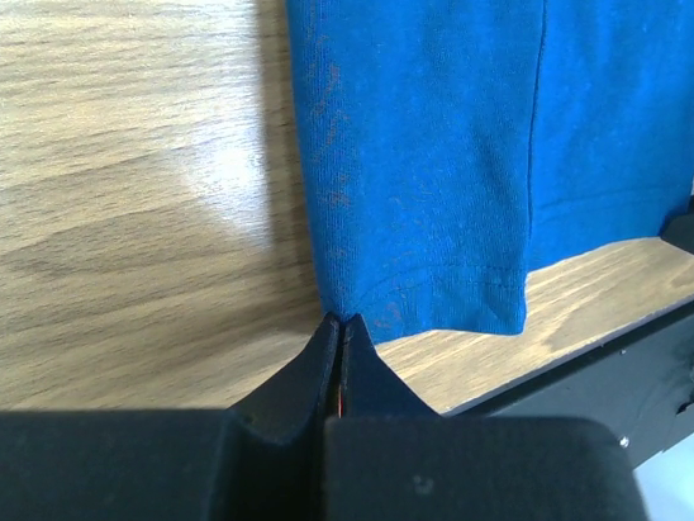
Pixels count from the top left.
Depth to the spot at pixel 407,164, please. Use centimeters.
Estimated at 15.6 centimeters.
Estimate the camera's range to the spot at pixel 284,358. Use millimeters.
164 millimeters or so.
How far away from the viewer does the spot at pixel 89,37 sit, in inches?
Approximately 4.2 inches.
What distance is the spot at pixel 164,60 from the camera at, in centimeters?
I'd say 11.6 centimeters.
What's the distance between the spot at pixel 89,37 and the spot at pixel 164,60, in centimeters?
That's roughly 1.6 centimeters.
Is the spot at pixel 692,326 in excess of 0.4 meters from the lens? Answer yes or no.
No
